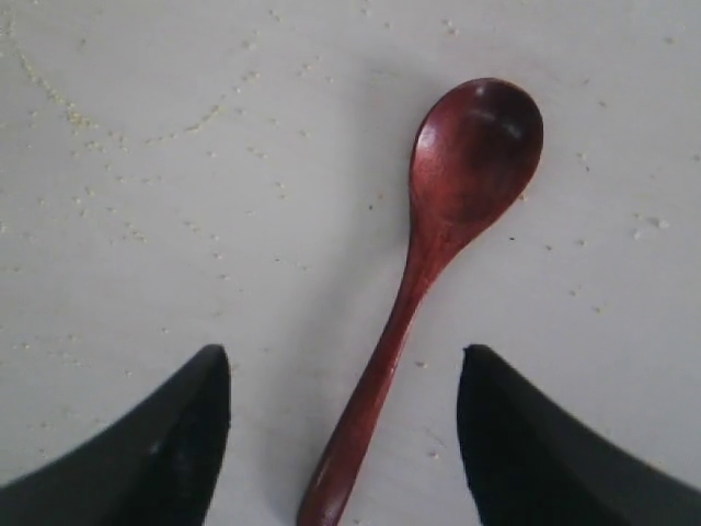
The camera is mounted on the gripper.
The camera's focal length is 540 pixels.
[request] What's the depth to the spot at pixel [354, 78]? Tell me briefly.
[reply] Approximately 0.206 m.
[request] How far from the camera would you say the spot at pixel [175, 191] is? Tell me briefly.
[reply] 0.216 m from the camera.
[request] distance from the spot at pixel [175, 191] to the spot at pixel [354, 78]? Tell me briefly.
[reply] I'd say 0.083 m.
